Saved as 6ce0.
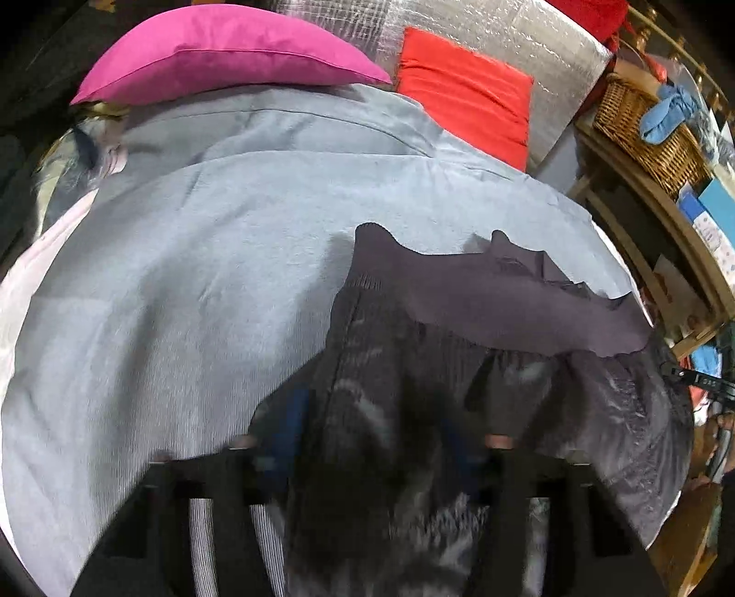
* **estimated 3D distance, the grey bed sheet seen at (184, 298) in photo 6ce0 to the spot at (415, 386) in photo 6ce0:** 166 mm.
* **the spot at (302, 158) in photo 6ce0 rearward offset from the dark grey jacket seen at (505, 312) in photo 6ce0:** 101 mm.
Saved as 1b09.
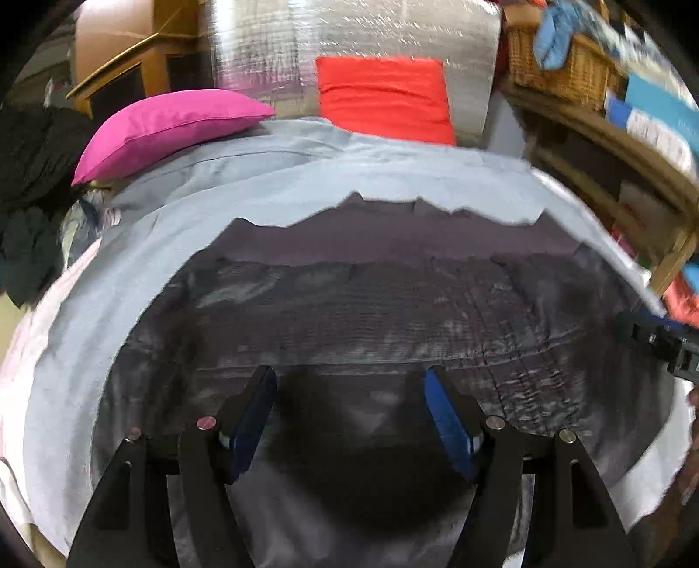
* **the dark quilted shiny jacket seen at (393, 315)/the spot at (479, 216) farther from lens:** The spot at (479, 216).
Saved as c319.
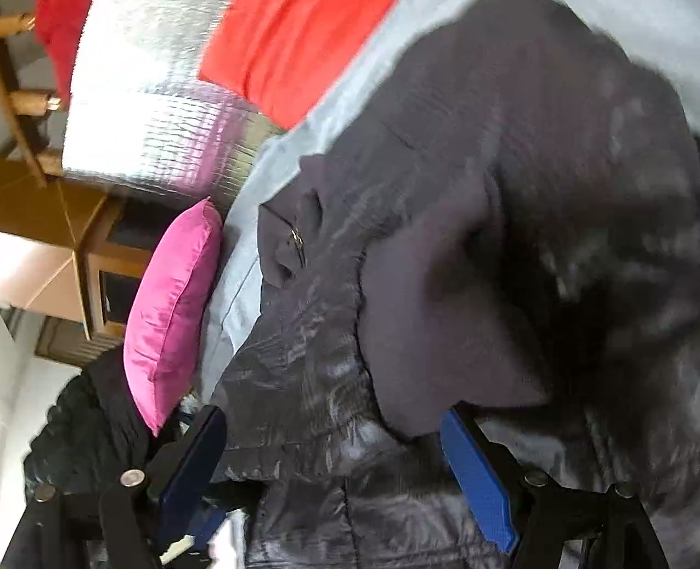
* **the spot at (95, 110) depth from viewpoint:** 577 mm.
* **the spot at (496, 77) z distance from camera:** 125 mm.
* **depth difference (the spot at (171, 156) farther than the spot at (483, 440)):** 662 mm.
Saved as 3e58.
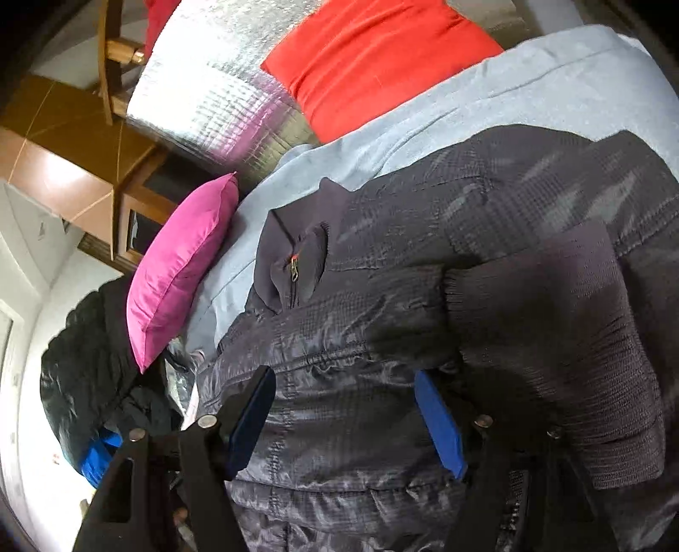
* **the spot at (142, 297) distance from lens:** 369 mm.
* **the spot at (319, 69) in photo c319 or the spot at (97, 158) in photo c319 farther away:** The spot at (97, 158) in photo c319.
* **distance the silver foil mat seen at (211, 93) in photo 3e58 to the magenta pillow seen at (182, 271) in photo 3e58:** 522 mm.
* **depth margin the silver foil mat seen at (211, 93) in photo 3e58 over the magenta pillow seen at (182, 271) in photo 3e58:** 114 mm.
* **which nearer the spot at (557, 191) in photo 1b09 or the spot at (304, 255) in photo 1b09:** The spot at (304, 255) in photo 1b09.
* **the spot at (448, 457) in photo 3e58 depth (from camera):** 67 mm.
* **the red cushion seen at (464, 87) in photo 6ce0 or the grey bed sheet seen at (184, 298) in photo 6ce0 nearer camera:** The grey bed sheet.
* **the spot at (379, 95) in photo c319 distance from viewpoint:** 228 mm.
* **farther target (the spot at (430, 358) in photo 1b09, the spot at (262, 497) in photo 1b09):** The spot at (430, 358) in photo 1b09.
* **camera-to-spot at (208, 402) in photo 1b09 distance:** 123 mm.
